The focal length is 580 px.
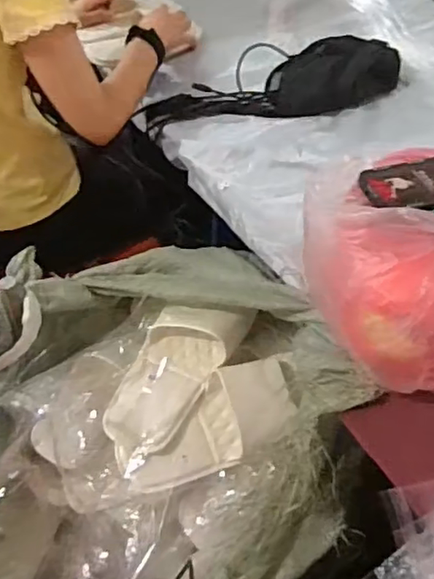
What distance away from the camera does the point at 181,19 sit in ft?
3.52

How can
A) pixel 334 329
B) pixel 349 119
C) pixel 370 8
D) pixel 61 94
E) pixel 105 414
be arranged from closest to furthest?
pixel 334 329 < pixel 105 414 < pixel 61 94 < pixel 349 119 < pixel 370 8

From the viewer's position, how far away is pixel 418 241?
1.870 feet

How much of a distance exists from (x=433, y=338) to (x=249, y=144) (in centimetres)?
47.5

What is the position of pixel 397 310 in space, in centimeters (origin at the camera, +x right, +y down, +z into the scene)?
(18.0, 2.1, 56.4)

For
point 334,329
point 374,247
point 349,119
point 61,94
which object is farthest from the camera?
point 349,119

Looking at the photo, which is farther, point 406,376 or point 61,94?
point 61,94

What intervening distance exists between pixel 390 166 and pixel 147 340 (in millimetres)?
374

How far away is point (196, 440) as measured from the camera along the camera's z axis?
2.326ft

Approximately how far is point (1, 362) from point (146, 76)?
54.7cm

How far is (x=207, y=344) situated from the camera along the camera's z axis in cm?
76.7

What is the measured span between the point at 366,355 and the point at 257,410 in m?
0.15

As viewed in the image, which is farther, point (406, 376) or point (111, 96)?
point (111, 96)

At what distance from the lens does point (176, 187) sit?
103.7 cm

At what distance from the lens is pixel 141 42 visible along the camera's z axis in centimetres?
96.2

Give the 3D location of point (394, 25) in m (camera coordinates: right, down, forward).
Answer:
(0.374, -0.555, 1.204)

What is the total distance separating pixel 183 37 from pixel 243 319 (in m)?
0.58

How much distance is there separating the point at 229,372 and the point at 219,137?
39.4 cm

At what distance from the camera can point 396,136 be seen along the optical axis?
961mm

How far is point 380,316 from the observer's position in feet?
1.88

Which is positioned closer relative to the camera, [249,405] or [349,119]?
[249,405]

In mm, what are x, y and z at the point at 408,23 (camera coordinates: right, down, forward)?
(408, -565, 1217)

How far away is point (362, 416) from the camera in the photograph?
0.73 meters
